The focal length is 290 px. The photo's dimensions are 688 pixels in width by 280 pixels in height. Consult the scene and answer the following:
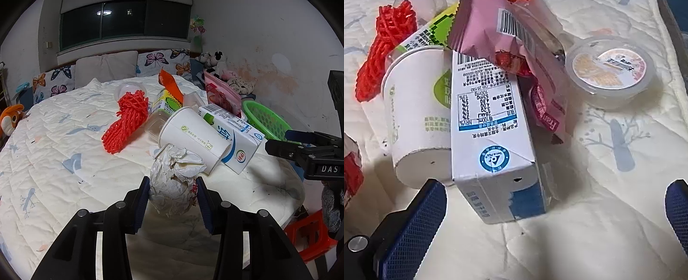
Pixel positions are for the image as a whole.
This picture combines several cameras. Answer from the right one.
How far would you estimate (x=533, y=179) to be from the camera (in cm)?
14.6

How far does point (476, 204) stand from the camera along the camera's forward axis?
0.517 ft

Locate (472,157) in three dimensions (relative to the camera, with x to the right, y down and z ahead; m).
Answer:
(-0.021, 0.009, 0.142)

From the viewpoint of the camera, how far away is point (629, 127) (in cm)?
21.1

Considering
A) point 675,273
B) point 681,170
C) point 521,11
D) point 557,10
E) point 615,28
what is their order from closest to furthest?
point 675,273
point 681,170
point 521,11
point 615,28
point 557,10

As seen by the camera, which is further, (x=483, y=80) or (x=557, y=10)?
(x=557, y=10)

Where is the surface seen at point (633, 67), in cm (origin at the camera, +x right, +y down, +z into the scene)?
(8.8, -5.3, 20.1)

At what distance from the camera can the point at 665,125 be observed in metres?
0.21

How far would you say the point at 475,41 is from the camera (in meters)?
0.14

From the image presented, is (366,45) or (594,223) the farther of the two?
(366,45)

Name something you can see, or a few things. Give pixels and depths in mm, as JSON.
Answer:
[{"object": "pink snack bag", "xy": [501, 29], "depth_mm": 147}, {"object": "sealed round plastic cup", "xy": [612, 71], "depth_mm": 204}]

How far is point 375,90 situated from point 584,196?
9.02 inches

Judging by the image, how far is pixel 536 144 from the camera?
21.6 centimetres

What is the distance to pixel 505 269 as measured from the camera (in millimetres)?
167

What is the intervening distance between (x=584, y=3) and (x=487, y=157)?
0.922ft

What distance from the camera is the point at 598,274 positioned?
0.511ft

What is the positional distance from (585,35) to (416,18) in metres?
0.18

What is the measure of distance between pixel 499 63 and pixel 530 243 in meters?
0.11
